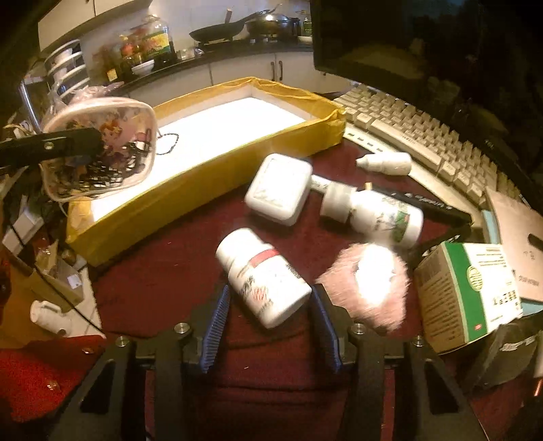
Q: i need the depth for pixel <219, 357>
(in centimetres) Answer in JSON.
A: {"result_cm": 11.0}
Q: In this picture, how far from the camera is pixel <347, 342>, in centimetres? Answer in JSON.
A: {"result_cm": 6.9}
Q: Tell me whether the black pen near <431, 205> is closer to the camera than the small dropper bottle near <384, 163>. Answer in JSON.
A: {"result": true}
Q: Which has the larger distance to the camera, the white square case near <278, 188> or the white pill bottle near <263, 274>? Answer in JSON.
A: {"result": "white square case"}
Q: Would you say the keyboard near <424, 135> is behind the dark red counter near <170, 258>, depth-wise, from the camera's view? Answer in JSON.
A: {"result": true}
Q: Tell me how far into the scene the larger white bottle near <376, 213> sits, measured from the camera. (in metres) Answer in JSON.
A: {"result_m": 0.134}
